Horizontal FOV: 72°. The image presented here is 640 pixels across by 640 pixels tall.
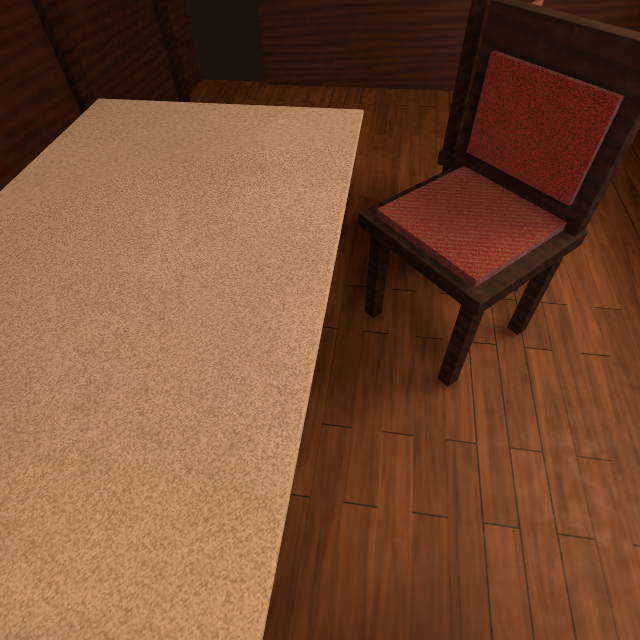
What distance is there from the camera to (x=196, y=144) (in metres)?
1.133

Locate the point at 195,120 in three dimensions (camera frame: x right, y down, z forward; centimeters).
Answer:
(-34.4, -55.0, 121.8)

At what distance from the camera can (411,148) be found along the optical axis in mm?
2581

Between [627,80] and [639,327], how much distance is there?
1026mm

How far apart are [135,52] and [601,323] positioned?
8.814 feet

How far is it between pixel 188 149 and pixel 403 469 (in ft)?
3.600

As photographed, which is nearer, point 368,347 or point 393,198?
point 393,198

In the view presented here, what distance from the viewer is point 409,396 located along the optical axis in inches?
60.01

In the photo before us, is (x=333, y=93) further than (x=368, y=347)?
Yes

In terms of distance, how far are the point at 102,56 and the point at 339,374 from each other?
1.968 metres

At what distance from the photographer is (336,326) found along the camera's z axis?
68.25 inches

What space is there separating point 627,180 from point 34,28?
9.302 ft

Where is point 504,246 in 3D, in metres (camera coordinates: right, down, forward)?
(0.521, -0.208, 1.247)

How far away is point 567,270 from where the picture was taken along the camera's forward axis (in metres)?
1.898

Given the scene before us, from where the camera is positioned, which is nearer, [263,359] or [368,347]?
[263,359]

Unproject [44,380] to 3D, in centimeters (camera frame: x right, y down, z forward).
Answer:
(-42.4, 9.3, 68.0)

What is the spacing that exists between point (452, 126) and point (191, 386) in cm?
135.8

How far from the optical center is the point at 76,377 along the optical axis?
2.238 feet

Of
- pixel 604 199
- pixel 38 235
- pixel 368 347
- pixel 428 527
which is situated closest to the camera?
pixel 38 235

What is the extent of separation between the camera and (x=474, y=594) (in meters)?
1.145

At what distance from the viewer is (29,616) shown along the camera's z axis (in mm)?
482

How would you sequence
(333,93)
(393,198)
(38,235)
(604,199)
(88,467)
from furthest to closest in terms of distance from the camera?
1. (333,93)
2. (604,199)
3. (393,198)
4. (38,235)
5. (88,467)

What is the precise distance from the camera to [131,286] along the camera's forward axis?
807mm
